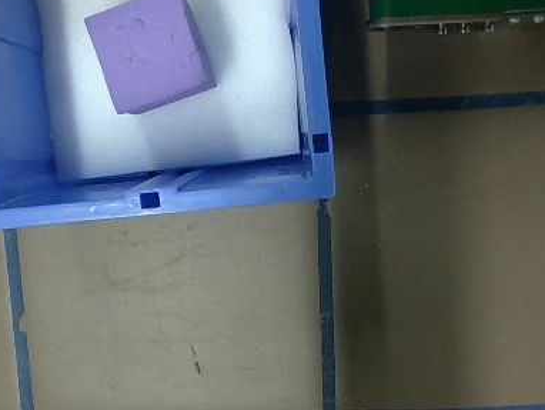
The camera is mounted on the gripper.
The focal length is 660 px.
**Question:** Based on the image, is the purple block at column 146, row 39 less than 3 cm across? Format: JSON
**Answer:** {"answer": false}

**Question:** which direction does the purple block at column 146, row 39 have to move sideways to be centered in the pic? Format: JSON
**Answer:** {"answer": "right"}

